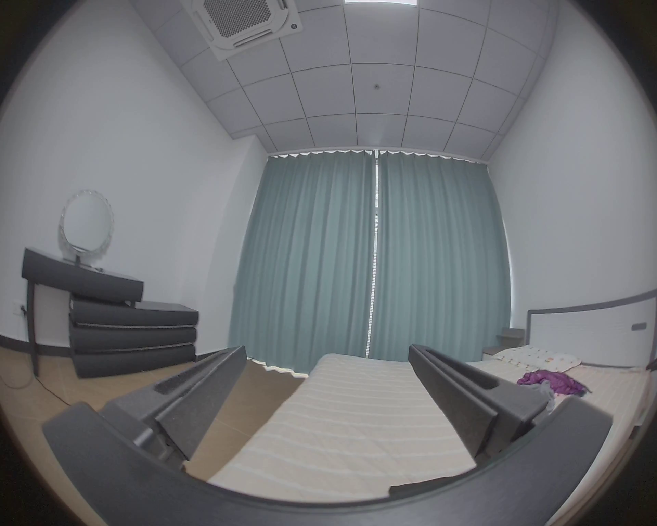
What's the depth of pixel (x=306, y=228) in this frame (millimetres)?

2073 mm

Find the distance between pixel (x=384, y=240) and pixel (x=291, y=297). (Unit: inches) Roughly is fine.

47 in

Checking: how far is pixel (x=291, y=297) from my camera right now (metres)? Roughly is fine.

1.92 m

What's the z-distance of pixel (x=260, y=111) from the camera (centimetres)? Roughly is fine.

168 cm

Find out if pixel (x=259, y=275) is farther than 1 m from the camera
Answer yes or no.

Yes

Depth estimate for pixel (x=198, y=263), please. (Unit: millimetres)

1702 mm

